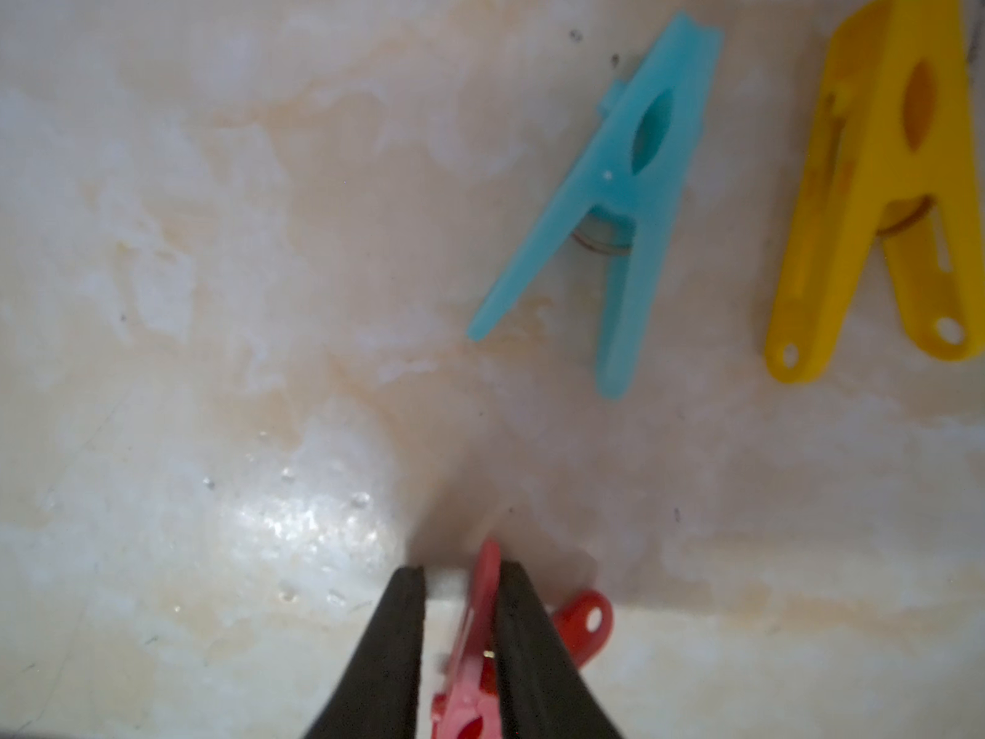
The red clothespin located at <468, 704> doesn't move. Which way, right or left, does the yellow clothespin located at <890, 157> need to travel in the image to reach it?
(1) left (2) right
(1) left
If the gripper picked up the yellow clothespin located at <890, 157>, would it bring it closer to the camera or farther from the camera to place it at the red clothespin located at <468, 704>?
(1) farther (2) closer
(1) farther
To put the yellow clothespin located at <890, 157> at the red clothespin located at <468, 704>, which way in the frame must it move? Select up or down.
(1) up (2) down
(2) down
